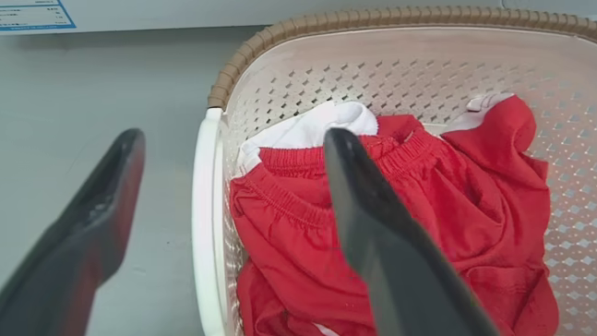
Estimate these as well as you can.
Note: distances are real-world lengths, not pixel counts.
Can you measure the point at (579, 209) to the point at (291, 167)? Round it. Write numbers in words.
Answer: nine inches
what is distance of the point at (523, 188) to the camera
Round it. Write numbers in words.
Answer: fifteen inches
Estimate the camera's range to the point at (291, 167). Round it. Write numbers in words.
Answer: thirteen inches
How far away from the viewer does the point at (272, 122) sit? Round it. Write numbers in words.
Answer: thirteen inches
